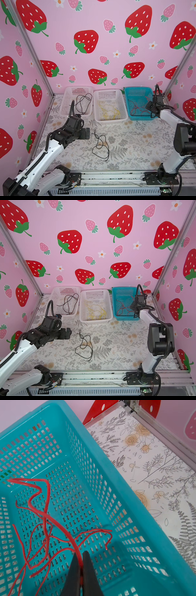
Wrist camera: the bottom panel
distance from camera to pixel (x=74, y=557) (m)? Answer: 0.083 m
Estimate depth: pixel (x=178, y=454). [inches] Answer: 9.5 in
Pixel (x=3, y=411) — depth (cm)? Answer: 19.6 cm
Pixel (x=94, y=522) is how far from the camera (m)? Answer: 0.219 m
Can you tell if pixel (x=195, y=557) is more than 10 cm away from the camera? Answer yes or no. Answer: yes
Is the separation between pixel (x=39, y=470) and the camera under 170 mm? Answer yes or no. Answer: no
